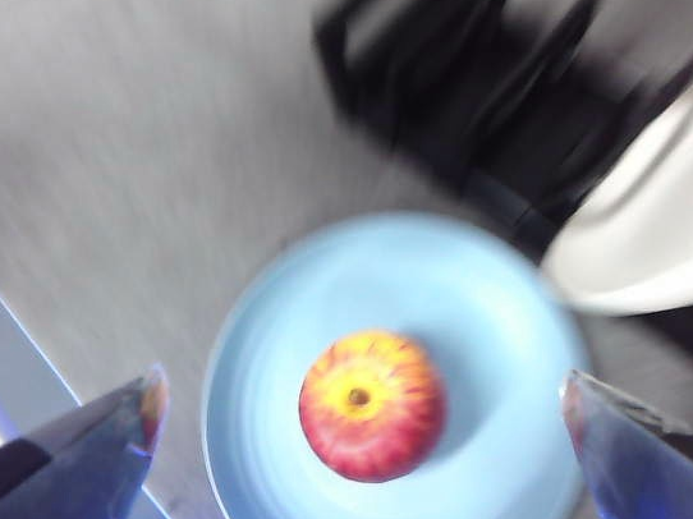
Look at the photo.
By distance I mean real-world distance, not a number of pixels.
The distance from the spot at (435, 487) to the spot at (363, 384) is 84 mm.
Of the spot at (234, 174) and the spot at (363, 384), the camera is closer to the spot at (363, 384).
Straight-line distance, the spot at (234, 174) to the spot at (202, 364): 131 mm.
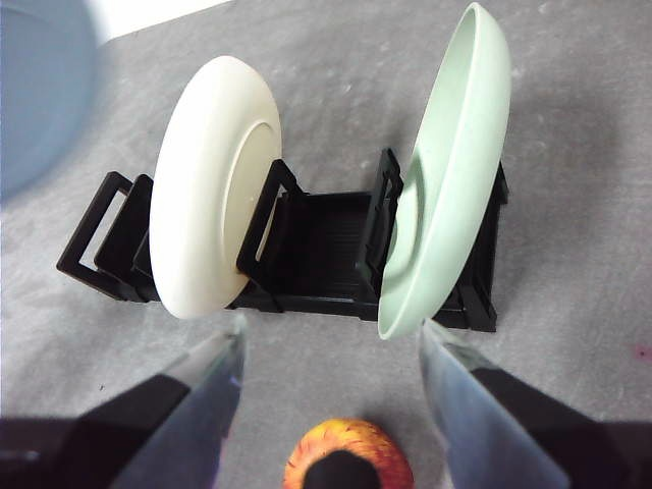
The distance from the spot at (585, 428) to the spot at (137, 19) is 1003 mm.
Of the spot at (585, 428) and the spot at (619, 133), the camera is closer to the spot at (585, 428).
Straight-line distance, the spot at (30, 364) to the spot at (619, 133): 622 mm.
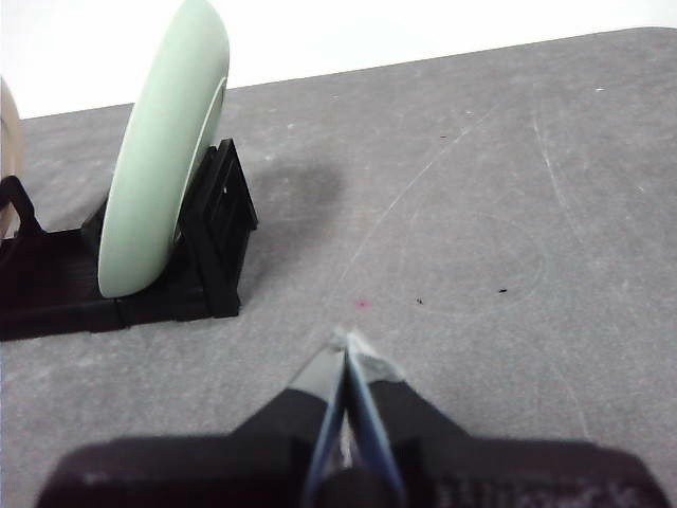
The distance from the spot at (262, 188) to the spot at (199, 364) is 214 mm.
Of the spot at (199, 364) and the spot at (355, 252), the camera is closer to the spot at (199, 364).
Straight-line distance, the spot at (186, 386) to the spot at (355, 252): 149 mm.
